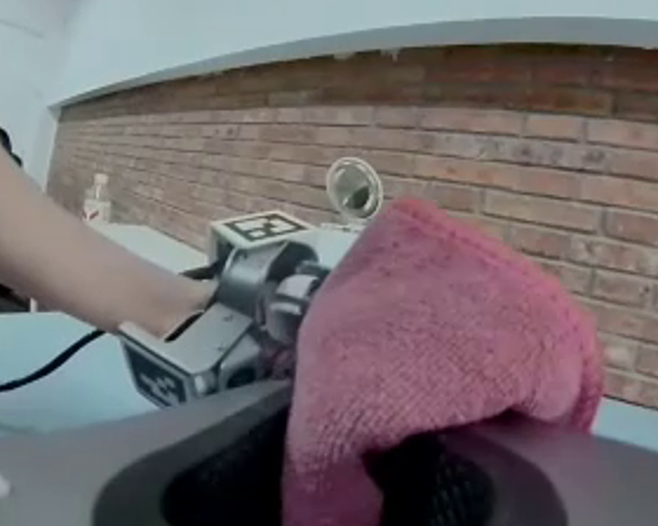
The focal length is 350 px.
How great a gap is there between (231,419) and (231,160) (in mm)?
1216

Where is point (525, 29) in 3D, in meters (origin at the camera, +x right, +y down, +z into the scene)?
(0.383, -0.444, 0.537)

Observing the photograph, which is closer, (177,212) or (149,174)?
(177,212)

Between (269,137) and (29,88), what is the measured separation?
348.6cm

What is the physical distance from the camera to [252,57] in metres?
0.995

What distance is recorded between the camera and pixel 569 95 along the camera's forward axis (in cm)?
57.8

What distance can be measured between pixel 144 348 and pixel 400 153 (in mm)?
757

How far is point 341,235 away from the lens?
0.622 meters

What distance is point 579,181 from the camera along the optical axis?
58.4 cm

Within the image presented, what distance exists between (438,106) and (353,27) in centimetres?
28.0

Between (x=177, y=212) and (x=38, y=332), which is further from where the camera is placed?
(x=177, y=212)

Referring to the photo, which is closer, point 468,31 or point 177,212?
point 468,31

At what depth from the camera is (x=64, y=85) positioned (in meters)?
2.365

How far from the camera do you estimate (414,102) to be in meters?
0.782

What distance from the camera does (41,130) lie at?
2870mm

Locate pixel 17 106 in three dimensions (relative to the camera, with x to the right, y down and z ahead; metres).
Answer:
(-3.129, -1.434, 2.654)

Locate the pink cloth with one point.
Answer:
[428, 325]

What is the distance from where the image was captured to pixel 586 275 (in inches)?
23.04
